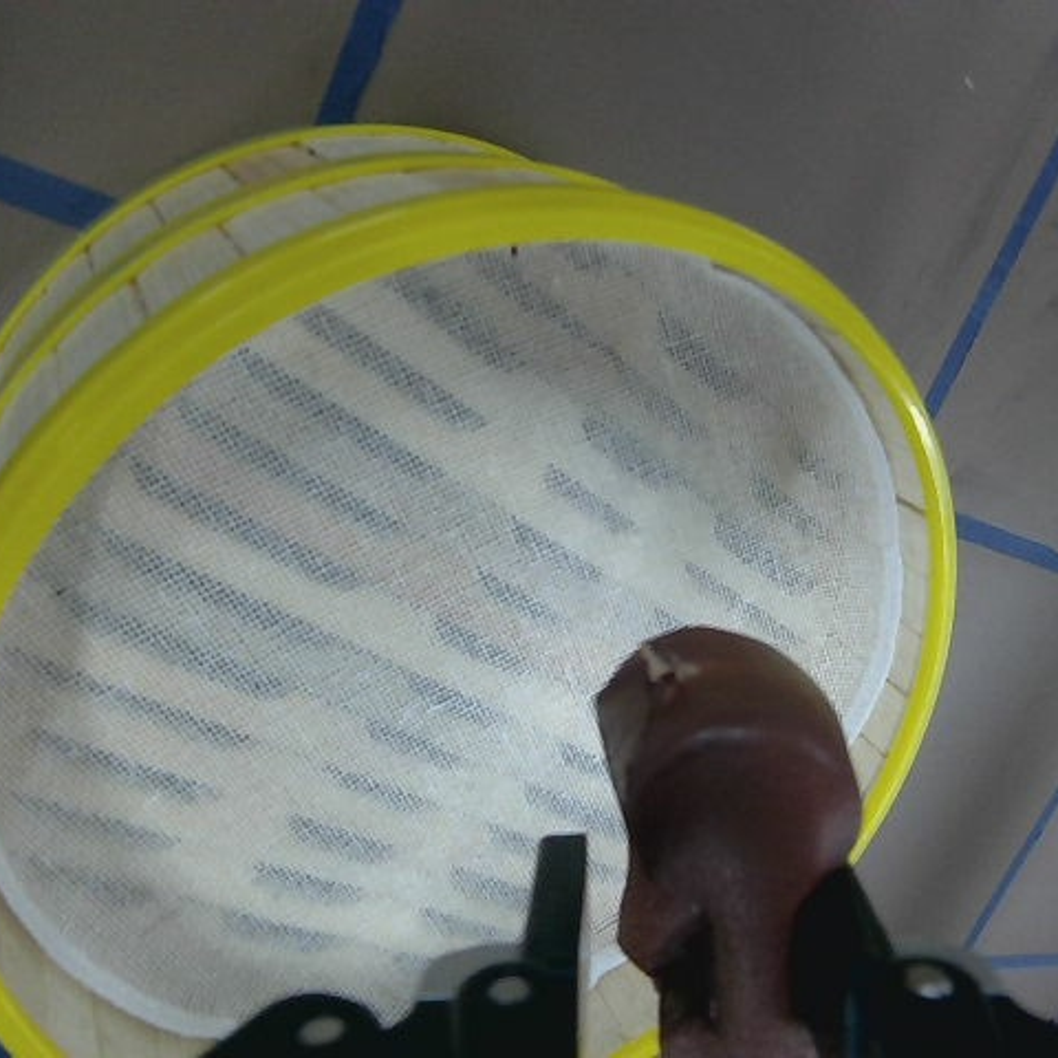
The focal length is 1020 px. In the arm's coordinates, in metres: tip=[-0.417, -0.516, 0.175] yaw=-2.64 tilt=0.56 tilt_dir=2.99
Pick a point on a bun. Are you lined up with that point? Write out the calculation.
Bun: at (726, 805)
Spot straight below the gripper: (689, 899)
Gap right in the picture ≈ 0.002 m
Gap up in the picture ≈ 0.023 m
Picture right, in the arm's axes = (cos(yaw), sin(yaw)) = (cos(-2.64), sin(-2.64)) = (-0.877, -0.481)
Picture up, in the arm's axes = (-sin(yaw), cos(yaw)) = (0.481, -0.877)
Move = gap right × picture right + gap up × picture up = 0.002 × (-0.877, -0.481) + 0.023 × (0.481, -0.877) = (0.009, -0.021) m
Target = tip + move = (-0.417, -0.516) + (0.009, -0.021) = (-0.408, -0.537) m
Length of the move = √(0.009² + (-0.021)²) = 0.023 m
Lined up (within 0.02 m)? 0.023 ≥ 0.02, so no
